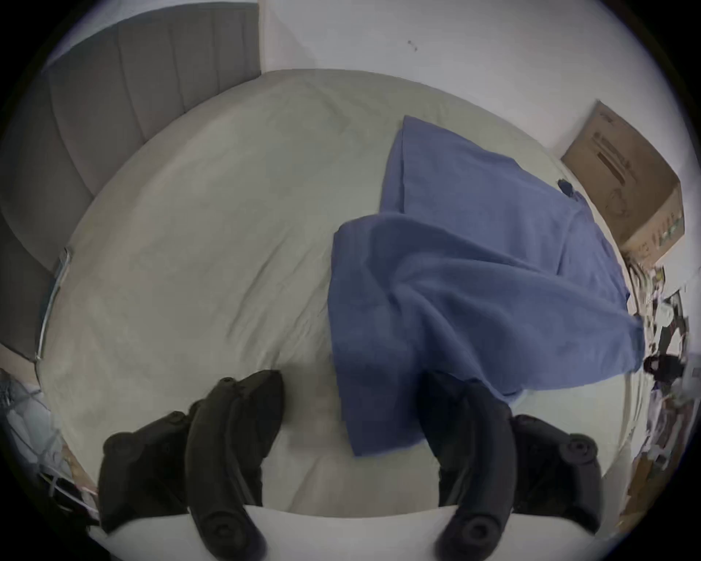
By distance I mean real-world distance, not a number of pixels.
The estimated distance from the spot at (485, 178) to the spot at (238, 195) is 0.27 metres.
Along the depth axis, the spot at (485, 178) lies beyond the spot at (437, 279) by 0.04 metres.
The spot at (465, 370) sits 0.13 metres from the camera.
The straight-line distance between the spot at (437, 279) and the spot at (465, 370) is 0.08 metres.
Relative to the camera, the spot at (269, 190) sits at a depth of 0.15 metres.
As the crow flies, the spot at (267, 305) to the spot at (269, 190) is 0.10 metres.
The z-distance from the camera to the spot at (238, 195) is 0.15 metres.
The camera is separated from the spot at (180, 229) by 0.13 metres.
